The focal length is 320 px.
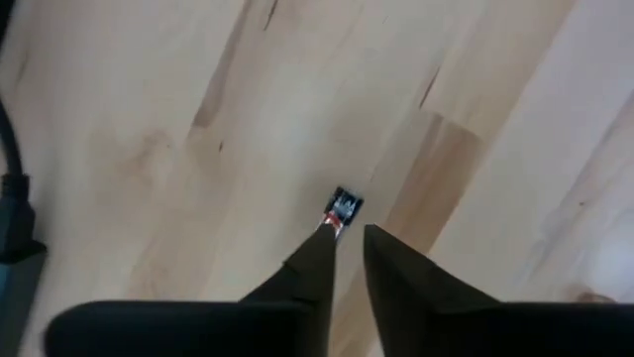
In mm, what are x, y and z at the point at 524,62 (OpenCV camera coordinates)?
(91, -53, 141)

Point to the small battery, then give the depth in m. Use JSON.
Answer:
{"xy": [340, 207], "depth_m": 0.150}

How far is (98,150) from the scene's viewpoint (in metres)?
0.152

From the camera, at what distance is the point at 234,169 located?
15.3 cm

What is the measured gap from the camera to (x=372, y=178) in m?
0.152

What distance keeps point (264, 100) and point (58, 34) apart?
0.096 m

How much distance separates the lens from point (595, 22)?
0.451 ft

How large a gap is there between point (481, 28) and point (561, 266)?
4.75 inches

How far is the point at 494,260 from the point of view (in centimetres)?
15.8

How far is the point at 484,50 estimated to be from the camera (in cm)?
14.1

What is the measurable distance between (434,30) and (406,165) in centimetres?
6.0

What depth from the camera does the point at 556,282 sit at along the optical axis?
6.25 inches

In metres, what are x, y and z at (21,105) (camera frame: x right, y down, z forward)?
(-0.139, -0.035, 0.148)

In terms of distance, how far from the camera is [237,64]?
5.67 inches

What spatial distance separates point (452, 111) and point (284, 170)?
0.268ft
